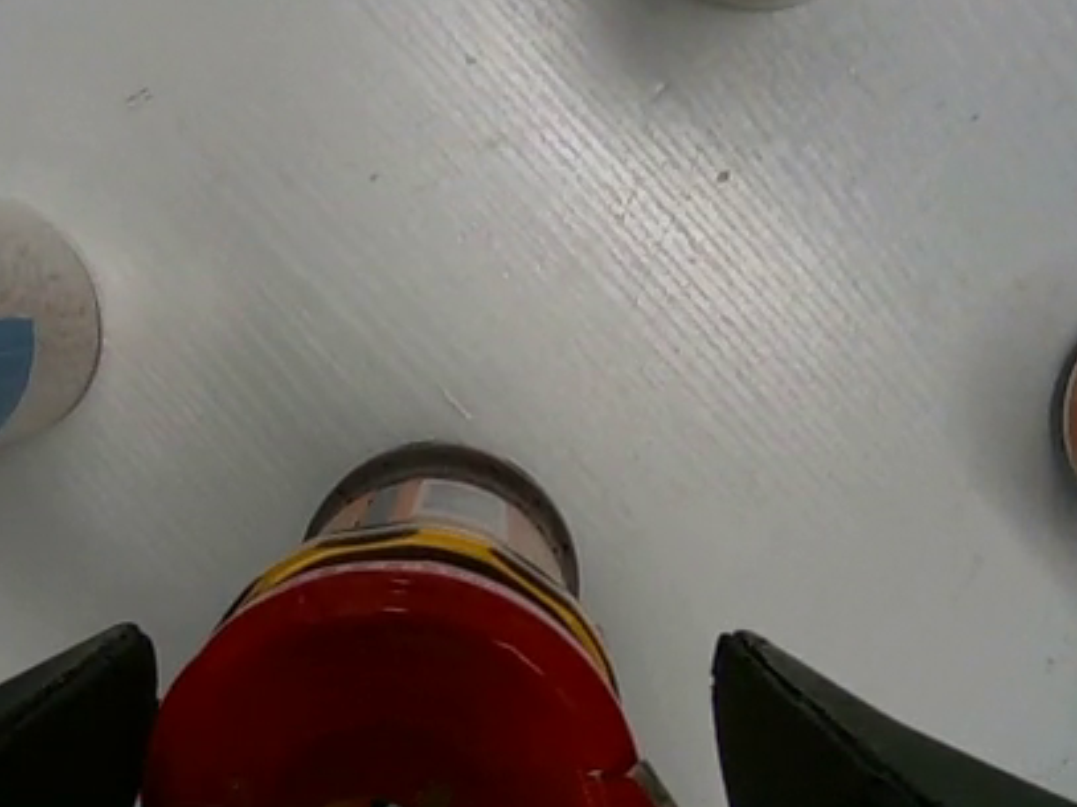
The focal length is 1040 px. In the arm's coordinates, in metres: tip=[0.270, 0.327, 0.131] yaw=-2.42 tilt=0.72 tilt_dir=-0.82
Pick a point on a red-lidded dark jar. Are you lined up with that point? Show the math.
Red-lidded dark jar: at (398, 797)
Where the gripper would land, going straight down: (433, 649)
Gap right in the picture ~ -0.003 m
Gap up in the picture ~ -0.012 m
Picture right, in the arm's axes = (cos(yaw), sin(yaw)) = (cos(-2.42), sin(-2.42)) = (-0.751, -0.661)
Picture up, in the arm's axes = (-sin(yaw), cos(yaw)) = (0.661, -0.751)
Move = gap right * picture right + gap up * picture up = -0.003 * (-0.751, -0.661) + (-0.012) * (0.661, -0.751) = (-0.006, 0.011) m
Target = tip + move = (0.270, 0.327) + (-0.006, 0.011) = (0.264, 0.338) m
Length of the move = sqrt((-0.006)**2 + 0.011**2) = 0.013 m
Lined up (within 0.02 m)? 0.013 < 0.02, so yes
